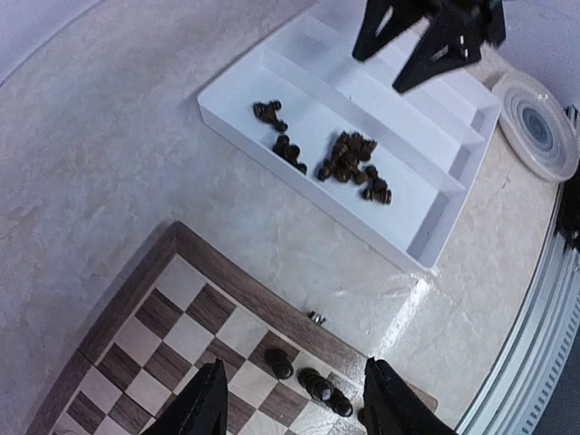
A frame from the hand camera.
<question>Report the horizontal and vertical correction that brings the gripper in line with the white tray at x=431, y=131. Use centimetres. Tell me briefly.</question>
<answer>Shift 16.6 cm to the right and 2.8 cm up.</answer>
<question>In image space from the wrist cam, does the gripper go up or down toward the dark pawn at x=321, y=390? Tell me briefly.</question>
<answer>Direction: down.</answer>
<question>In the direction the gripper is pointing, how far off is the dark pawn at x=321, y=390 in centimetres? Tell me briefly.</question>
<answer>Approx. 5.6 cm.</answer>
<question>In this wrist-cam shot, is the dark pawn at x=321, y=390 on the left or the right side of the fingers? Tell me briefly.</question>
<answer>That's right.</answer>
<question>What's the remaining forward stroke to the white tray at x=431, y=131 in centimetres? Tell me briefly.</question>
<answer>Approximately 28.9 cm.</answer>
